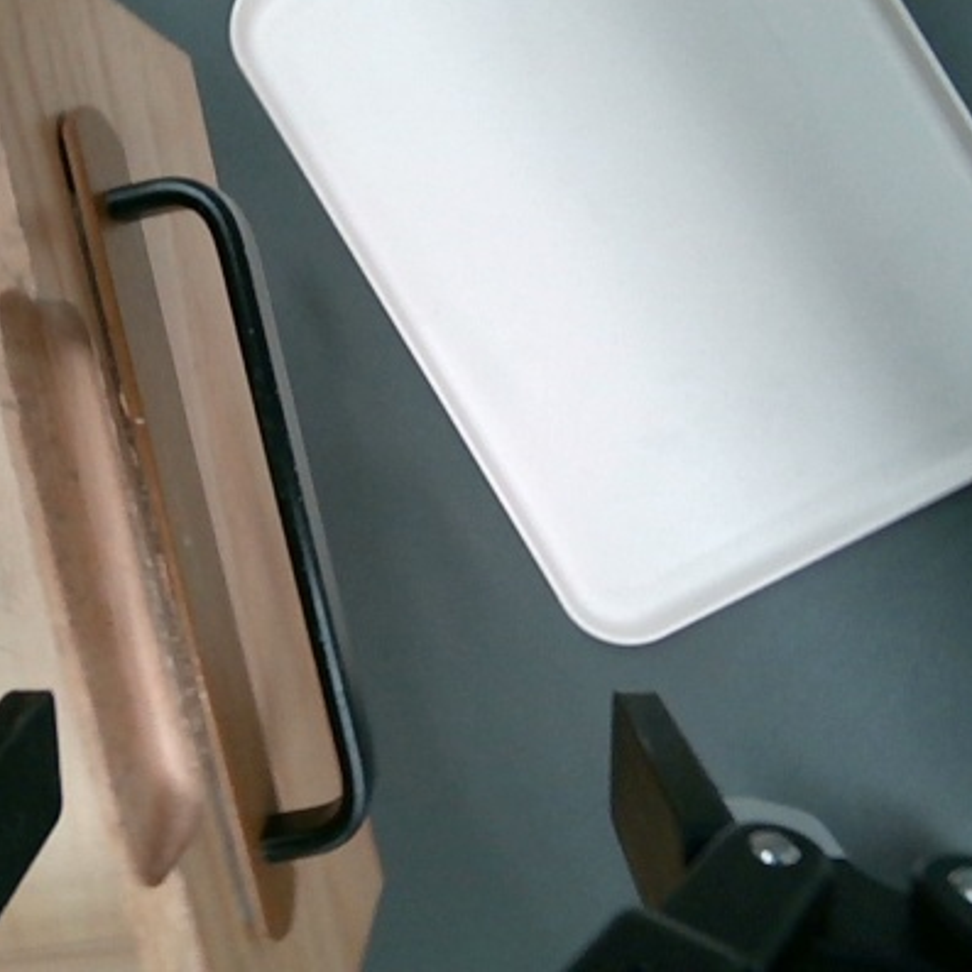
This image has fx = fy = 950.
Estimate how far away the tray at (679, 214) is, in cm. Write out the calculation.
Physical span: about 27.6 cm
Edge pixels: (408, 340), (918, 34)
Apparent span = sqrt((918 - 408)^2 + (340 - 34)^2) = 595 px
Distance from the camera = focal length * physical span / apparent span = 950 * 27.6 / 595 = 44.1 cm
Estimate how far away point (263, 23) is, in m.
0.479
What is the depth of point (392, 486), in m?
0.491
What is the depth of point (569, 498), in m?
0.476
